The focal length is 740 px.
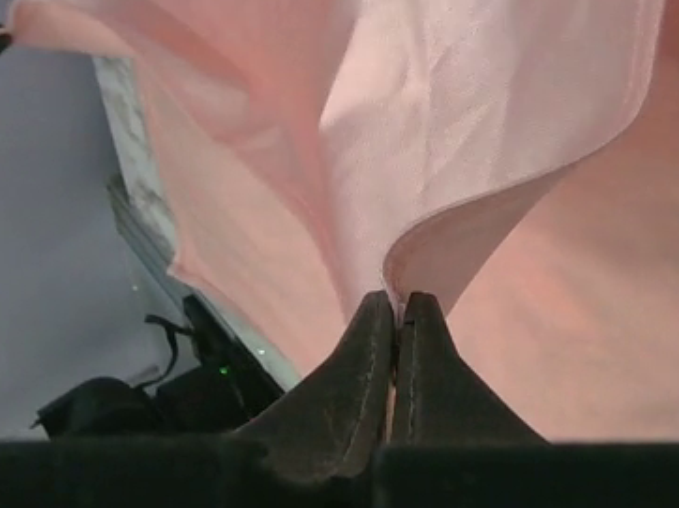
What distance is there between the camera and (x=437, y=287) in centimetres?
16.2

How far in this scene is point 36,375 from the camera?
90.5 centimetres

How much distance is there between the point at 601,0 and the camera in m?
0.179

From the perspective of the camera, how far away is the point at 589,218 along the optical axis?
0.723 feet

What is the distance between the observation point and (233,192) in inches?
18.75

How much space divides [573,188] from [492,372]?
4.23 inches

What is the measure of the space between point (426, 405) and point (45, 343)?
2.857 ft

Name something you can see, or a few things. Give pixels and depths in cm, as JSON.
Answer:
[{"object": "napkin", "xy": [449, 2], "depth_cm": 23.2}]

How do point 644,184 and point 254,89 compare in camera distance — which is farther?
point 254,89

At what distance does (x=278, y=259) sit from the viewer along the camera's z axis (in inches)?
18.12

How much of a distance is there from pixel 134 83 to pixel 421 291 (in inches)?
19.32

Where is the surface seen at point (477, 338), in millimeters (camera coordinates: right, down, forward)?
(57, 35, 302)

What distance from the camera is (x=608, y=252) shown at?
0.219m

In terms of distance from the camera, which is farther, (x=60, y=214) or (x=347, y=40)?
(x=60, y=214)

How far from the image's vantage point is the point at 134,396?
23.63 inches

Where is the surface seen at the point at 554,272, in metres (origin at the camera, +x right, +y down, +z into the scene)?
(0.073, 0.006, 0.245)

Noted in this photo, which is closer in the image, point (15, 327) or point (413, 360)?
point (413, 360)

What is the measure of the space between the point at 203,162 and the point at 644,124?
35.8cm
